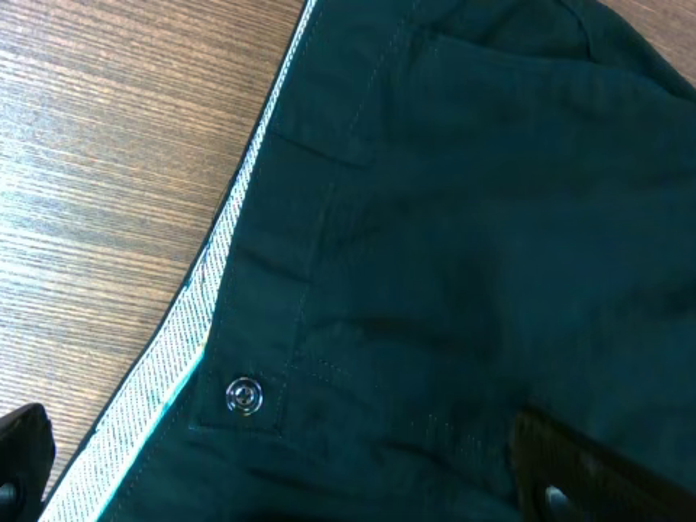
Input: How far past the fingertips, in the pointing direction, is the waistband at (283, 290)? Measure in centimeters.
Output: 10.0 centimeters
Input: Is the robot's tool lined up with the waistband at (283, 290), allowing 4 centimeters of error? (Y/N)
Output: Y
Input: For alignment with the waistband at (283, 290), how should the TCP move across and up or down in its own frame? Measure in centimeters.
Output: right 0.1 centimeters, down 2.4 centimeters
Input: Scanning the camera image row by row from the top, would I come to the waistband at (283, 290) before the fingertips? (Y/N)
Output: Y
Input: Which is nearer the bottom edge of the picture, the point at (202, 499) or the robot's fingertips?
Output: the point at (202, 499)
